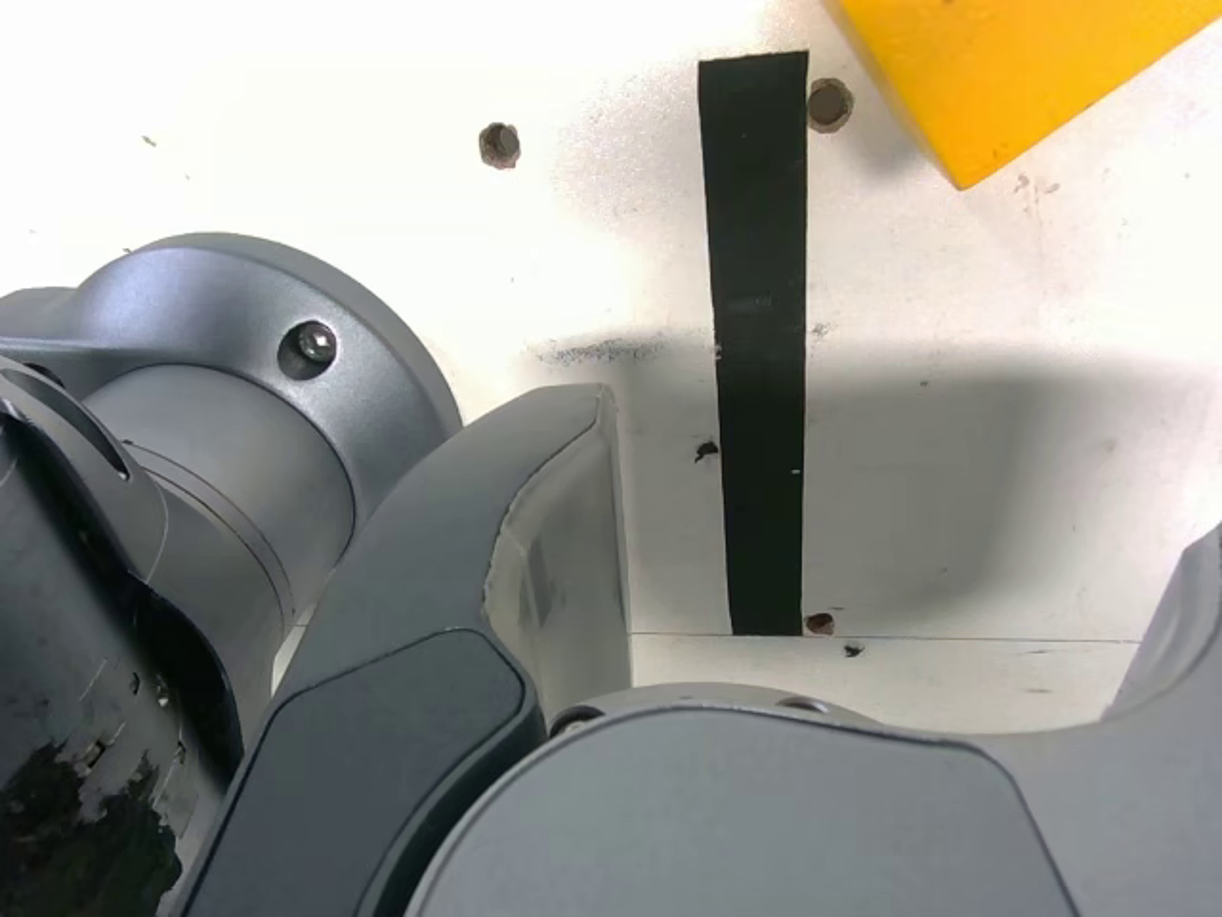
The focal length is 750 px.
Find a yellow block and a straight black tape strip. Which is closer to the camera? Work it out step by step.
Yellow block: at (990, 75), depth ≈ 9.8 cm
Straight black tape strip: at (753, 96), depth ≈ 14.0 cm
Compare the depths: 9.8 < 14.0
Closer: yellow block
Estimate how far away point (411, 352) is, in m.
0.17
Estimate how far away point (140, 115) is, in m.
0.16
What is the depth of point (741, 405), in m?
0.18
